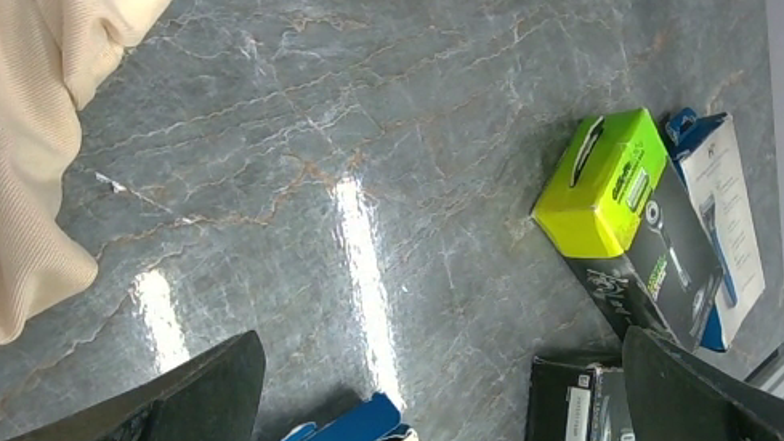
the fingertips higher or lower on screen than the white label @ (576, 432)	higher
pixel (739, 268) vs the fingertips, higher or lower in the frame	higher
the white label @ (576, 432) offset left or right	right 84 mm
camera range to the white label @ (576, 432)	405 mm
